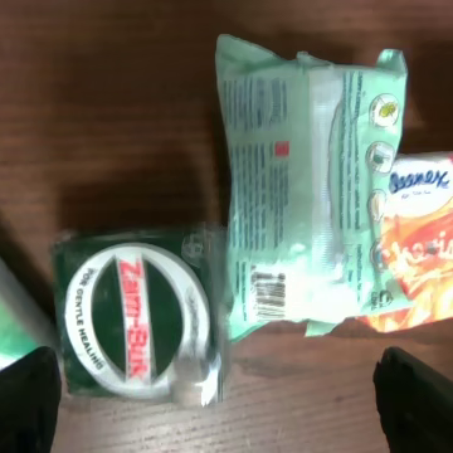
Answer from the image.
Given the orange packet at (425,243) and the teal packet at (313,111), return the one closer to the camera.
the teal packet
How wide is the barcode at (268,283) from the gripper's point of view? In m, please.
approximately 0.012 m
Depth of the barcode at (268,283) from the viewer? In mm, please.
approximately 157 mm
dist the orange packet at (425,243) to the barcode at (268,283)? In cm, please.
approximately 7.1 cm
